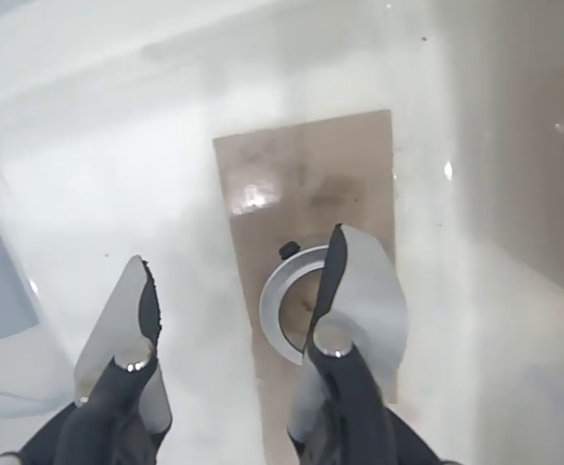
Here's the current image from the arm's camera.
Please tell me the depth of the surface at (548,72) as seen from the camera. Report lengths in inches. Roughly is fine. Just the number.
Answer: 5
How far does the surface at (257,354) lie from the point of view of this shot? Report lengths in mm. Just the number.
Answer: 148
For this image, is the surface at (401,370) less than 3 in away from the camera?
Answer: No
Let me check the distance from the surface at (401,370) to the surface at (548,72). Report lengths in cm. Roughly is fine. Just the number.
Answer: 11
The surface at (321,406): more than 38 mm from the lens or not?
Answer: Yes
